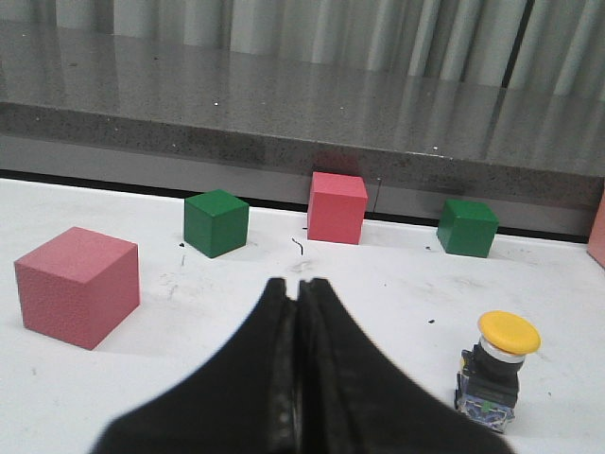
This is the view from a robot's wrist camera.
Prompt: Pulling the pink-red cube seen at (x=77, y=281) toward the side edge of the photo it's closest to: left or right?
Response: Left

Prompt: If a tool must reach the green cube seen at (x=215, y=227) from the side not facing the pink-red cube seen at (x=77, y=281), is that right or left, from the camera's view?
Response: Right

